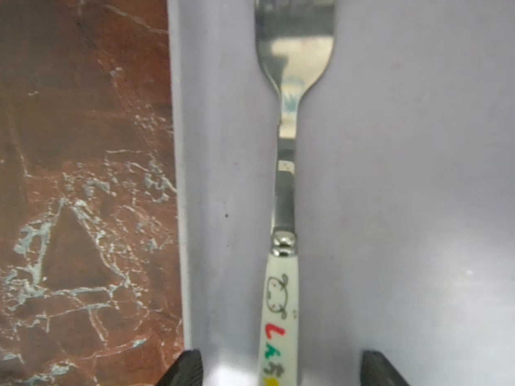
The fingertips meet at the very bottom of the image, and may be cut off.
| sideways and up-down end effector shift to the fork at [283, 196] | Right 0.000 m, up 0.051 m |
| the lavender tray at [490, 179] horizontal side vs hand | Right |
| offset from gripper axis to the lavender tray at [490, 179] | Right 0.058 m, up 0.060 m |
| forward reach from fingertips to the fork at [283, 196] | 0.019 m |
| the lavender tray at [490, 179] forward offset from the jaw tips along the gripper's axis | 0.010 m |
